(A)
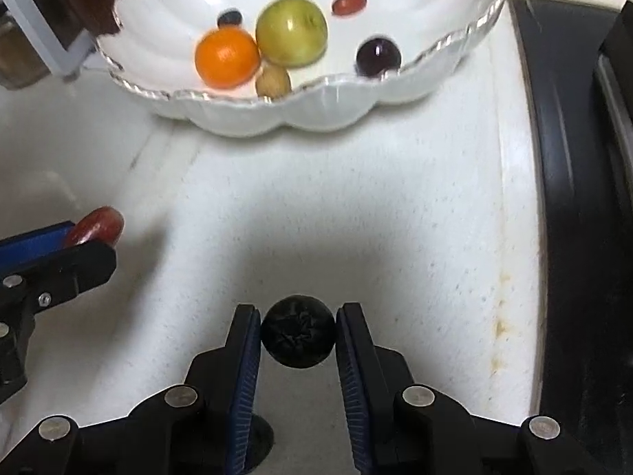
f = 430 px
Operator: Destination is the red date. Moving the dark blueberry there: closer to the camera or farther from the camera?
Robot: Farther.
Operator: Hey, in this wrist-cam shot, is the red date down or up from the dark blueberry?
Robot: Up.
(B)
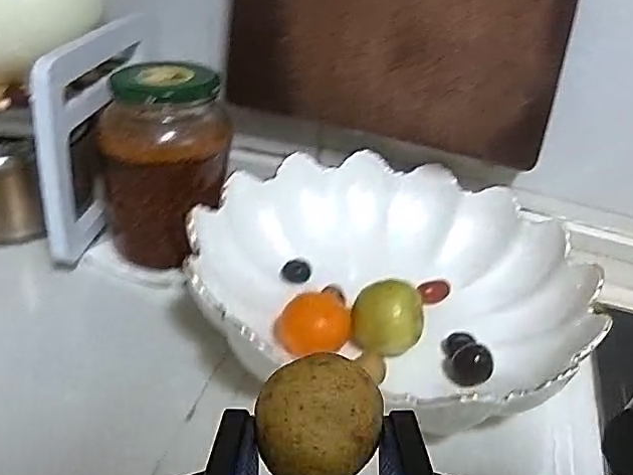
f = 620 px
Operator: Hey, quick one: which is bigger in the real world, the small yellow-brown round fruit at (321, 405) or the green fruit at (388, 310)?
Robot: The green fruit.
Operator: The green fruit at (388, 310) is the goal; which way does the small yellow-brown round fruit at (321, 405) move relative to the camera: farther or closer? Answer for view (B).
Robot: Farther.
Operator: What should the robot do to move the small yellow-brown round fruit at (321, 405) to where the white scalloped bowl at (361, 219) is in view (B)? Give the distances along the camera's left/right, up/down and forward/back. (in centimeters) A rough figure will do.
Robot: 4cm to the right; 6cm up; 40cm forward.
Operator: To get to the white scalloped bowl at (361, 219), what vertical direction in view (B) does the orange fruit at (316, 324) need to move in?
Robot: Up.
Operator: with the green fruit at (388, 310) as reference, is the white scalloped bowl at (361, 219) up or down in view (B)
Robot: Up.
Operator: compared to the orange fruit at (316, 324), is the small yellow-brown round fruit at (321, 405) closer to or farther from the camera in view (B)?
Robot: Closer.
